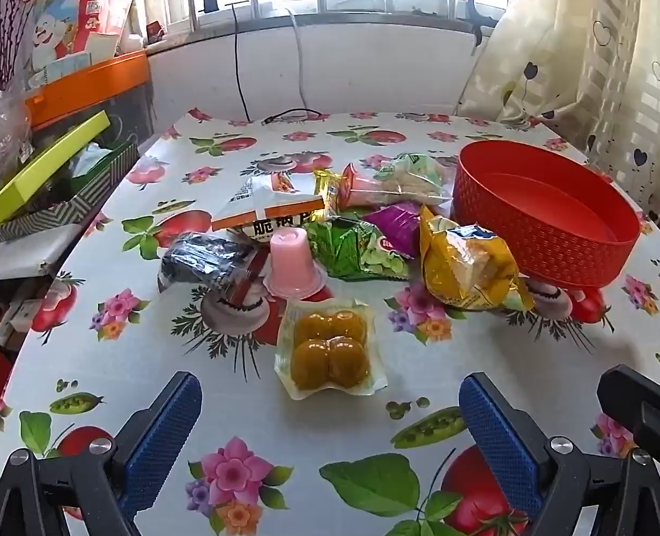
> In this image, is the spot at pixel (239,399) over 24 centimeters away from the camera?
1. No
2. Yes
1. No
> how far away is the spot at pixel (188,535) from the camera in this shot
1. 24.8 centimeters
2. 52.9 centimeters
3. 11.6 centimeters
3. 11.6 centimeters
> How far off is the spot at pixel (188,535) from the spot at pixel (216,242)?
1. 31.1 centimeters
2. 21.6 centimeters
2. 21.6 centimeters
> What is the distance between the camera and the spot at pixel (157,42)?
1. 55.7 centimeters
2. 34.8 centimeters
1. 55.7 centimeters
